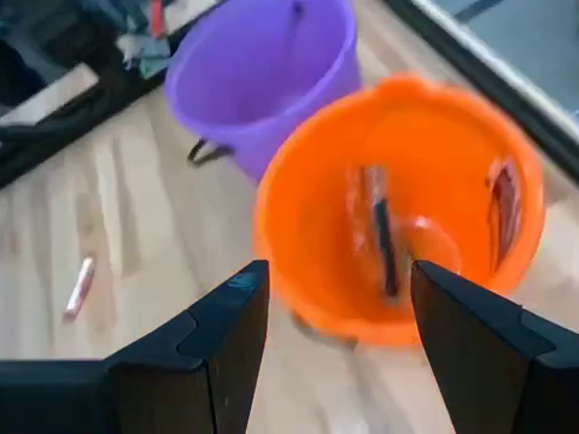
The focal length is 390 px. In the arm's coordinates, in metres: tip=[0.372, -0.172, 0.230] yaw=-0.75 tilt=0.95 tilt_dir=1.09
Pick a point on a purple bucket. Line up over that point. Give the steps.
Purple bucket: pixel (264, 60)
Spot straight below the gripper: (432, 387)
Gap right in the image ≈ -0.121 m
Gap up in the image ≈ 0.322 m
Image right, in the arm's axes = (cos(yaw), sin(yaw)) = (cos(-0.75), sin(-0.75)) = (0.732, -0.682)
Image up, in the arm's axes = (-sin(yaw), cos(yaw)) = (0.682, 0.732)
Move = gap right * image right + gap up * image up = -0.121 * (0.732, -0.682) + 0.322 * (0.682, 0.732) = (0.131, 0.318) m
Target = tip + move = (0.372, -0.172) + (0.131, 0.318) = (0.503, 0.146) m
Length of the move = sqrt(0.131^2 + 0.318^2) = 0.344 m
Lined up before the move (within 0.02 m)? 0.344 >= 0.02, so no
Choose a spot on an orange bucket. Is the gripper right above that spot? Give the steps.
Orange bucket: pixel (413, 127)
Spot straight below the gripper: (432, 387)
Gap right in the image ≈ 0.020 m (as if seen from straight overhead; perspective puts the point's pixel left of the landing spot)
Gap up in the image ≈ 0.156 m
Image right, in the arm's axes = (cos(yaw), sin(yaw)) = (cos(-0.75), sin(-0.75)) = (0.732, -0.682)
Image up, in the arm's axes = (-sin(yaw), cos(yaw)) = (0.682, 0.732)
Move = gap right * image right + gap up * image up = 0.020 * (0.732, -0.682) + 0.156 * (0.682, 0.732) = (0.121, 0.101) m
Target = tip + move = (0.372, -0.172) + (0.121, 0.101) = (0.493, -0.071) m
Length of the move = sqrt(0.121^2 + 0.101^2) = 0.158 m
Lined up (within 0.02 m)? 0.158 >= 0.02, so no
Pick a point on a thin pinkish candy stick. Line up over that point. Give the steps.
Thin pinkish candy stick: pixel (80, 291)
Spot straight below the gripper: (432, 387)
Gap right in the image ≈ -0.378 m
Gap up in the image ≈ 0.115 m
Image right, in the arm's axes = (cos(yaw), sin(yaw)) = (cos(-0.75), sin(-0.75)) = (0.732, -0.682)
Image up, in the arm's axes = (-sin(yaw), cos(yaw)) = (0.682, 0.732)
Move = gap right * image right + gap up * image up = -0.378 * (0.732, -0.682) + 0.115 * (0.682, 0.732) = (-0.198, 0.342) m
Target = tip + move = (0.372, -0.172) + (-0.198, 0.342) = (0.174, 0.170) m
Length of the move = sqrt((-0.198)^2 + 0.342^2) = 0.395 m
Lined up before the move (within 0.02 m)? 0.395 >= 0.02, so no
